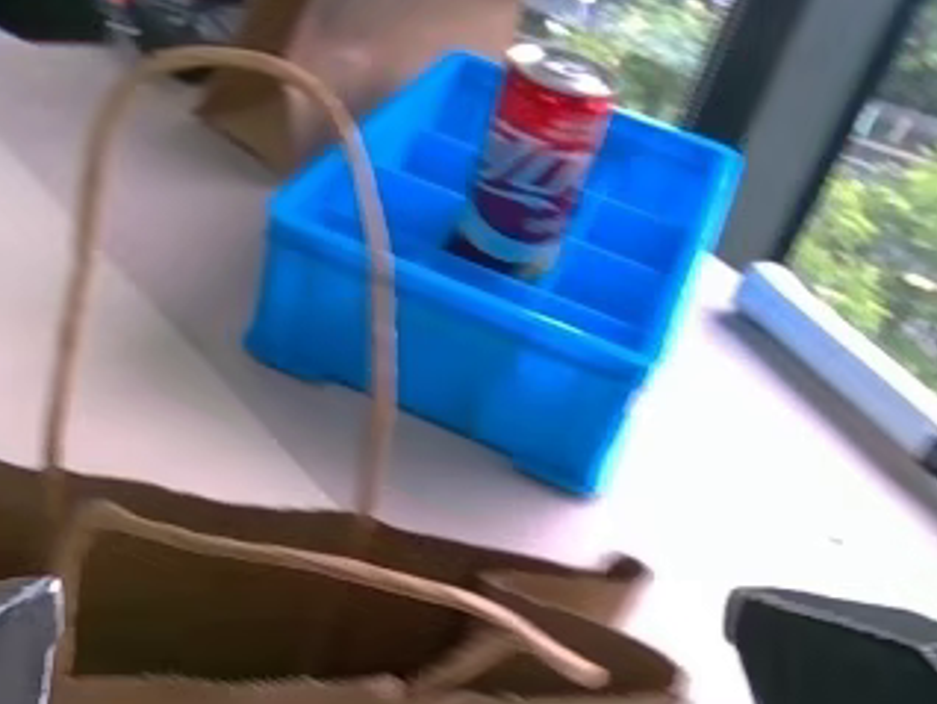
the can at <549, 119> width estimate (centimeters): 4.8
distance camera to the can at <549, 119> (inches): 20.5
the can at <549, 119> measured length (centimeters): 10.0
